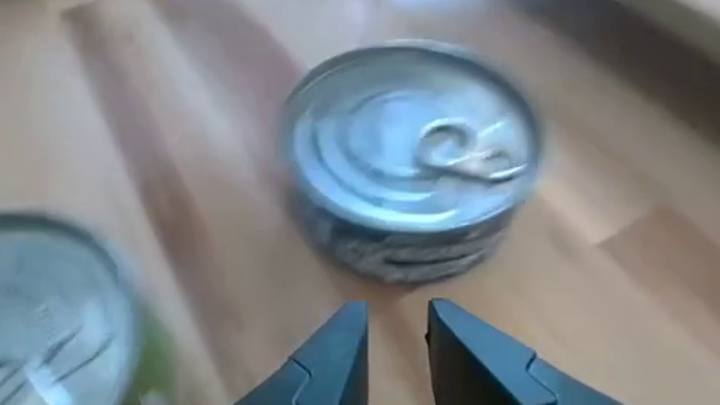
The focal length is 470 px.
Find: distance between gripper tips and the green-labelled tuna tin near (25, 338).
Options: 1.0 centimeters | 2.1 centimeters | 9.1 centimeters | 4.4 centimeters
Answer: 9.1 centimeters
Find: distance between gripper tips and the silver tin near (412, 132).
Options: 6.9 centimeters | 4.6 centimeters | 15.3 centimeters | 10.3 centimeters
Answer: 6.9 centimeters
